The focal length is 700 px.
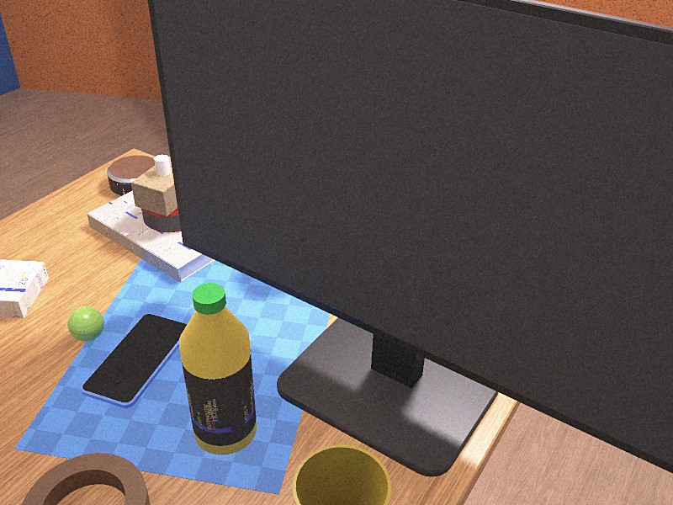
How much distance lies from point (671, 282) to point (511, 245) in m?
0.130

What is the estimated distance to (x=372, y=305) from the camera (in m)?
0.749

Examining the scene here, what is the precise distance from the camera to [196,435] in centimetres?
73.3

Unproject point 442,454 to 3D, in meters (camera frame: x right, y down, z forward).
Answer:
(0.110, 0.209, 0.726)

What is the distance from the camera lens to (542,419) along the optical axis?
73.26 inches

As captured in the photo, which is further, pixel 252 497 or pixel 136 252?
pixel 136 252

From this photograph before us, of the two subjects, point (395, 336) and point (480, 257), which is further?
point (395, 336)

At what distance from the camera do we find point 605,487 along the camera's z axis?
1.697 meters

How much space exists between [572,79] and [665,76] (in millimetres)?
62

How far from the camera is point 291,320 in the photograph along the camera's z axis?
2.952ft

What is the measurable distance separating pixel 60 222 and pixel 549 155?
787 millimetres

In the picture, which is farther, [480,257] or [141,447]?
[141,447]

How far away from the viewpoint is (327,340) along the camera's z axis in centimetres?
85.7

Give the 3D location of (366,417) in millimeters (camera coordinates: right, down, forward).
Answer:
(33, 180, 762)

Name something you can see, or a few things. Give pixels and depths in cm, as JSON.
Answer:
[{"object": "cap", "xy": [161, 165], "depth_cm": 97.6}, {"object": "bottle", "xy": [218, 374], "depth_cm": 66.0}, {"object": "phone", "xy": [135, 361], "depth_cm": 82.6}, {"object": "monitor", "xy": [439, 205], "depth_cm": 63.0}]

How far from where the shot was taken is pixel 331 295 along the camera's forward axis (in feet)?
2.553

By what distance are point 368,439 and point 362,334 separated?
0.523 ft

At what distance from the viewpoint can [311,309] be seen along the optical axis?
0.917 metres
